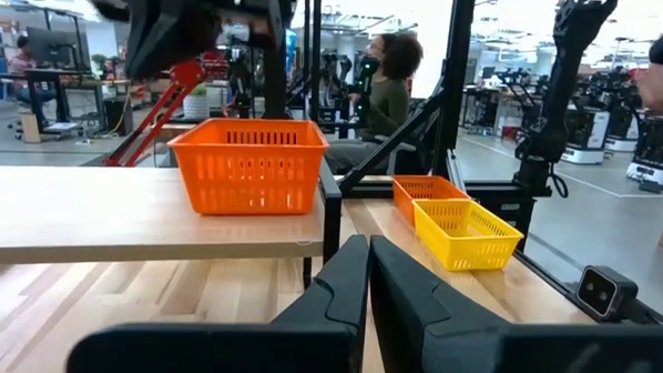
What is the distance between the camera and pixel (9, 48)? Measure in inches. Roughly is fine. 166 in
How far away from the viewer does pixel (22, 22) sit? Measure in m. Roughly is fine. 4.18 m
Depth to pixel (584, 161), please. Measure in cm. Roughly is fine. 517 cm
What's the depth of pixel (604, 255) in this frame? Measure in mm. 2549 mm
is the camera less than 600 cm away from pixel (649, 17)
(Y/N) Y
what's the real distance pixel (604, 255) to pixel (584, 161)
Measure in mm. 3267 mm
